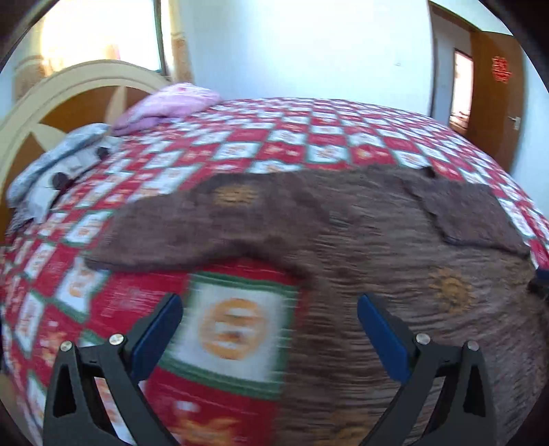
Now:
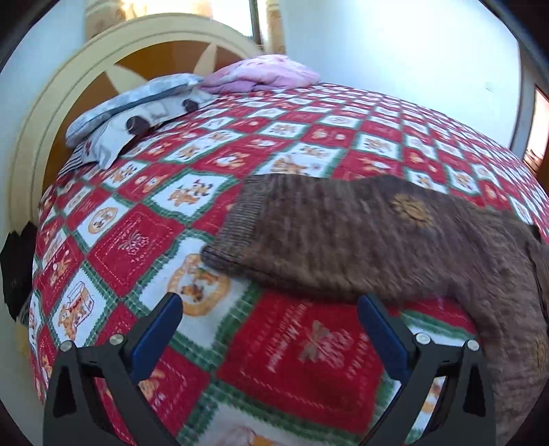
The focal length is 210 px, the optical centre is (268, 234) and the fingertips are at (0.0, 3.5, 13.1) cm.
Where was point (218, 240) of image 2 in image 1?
[92, 252]
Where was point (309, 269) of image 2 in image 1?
[133, 257]
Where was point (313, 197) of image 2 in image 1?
[151, 210]
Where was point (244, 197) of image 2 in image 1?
[112, 222]
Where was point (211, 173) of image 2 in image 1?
[102, 210]
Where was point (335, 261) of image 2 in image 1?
[149, 248]
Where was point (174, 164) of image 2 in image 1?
[81, 209]
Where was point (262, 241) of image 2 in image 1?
[113, 247]
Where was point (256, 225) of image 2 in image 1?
[113, 237]
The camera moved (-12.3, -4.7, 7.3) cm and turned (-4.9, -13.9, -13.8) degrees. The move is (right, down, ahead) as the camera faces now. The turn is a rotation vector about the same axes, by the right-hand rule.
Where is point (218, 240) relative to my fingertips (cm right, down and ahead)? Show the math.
Match in image 1: (92, 252)
Lens distortion: too large to triangulate
Depth by eye ≈ 16.5 cm
Right of the camera = (x - centre x) * depth / focal length = (218 - 268) * 16.5 / 210 = -3.9 cm
Down from the camera = (y - centre y) * depth / focal length = (240 - 234) * 16.5 / 210 = 0.5 cm
From the fingertips = (right, down, depth) - fingertips = (-3.9, 0.5, 16.5) - (0.0, 3.5, 13.1) = (-3.9, -3.0, 3.4) cm
Between the fingers? no
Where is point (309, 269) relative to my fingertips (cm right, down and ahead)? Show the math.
Match in image 1: (133, 257)
Lens distortion: too large to triangulate
Depth by eye ≈ 14.5 cm
Right of the camera = (x - centre x) * depth / focal length = (309 - 268) * 14.5 / 210 = 2.8 cm
Down from the camera = (y - centre y) * depth / focal length = (269 - 234) * 14.5 / 210 = 2.4 cm
From the fingertips = (right, down, depth) - fingertips = (2.8, 2.4, 14.5) - (0.0, 3.5, 13.1) = (2.8, -1.1, 1.4) cm
Between the fingers? no
